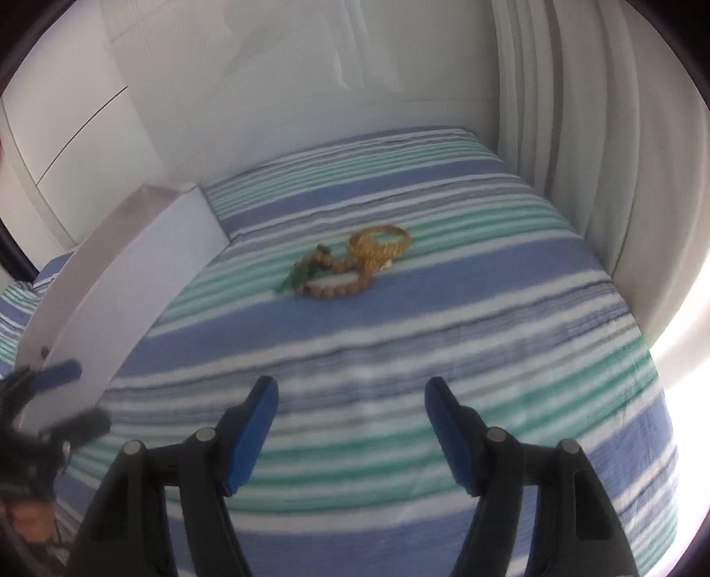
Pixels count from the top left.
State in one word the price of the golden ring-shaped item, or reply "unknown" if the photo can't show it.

Unknown

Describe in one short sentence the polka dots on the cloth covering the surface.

The cloth has stripes in blue, green and white, not polka dots.

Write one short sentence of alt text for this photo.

A robot gripper faces a bracelet-like beaded loop and a golden ring-shaped item on a striped cloth.

Compare the depth of point (136, 426) and the white wall panel seen at (266, 89). Which is farther? Return JSON.

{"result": "white wall panel seen at (266, 89)"}

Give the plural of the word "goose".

Geese

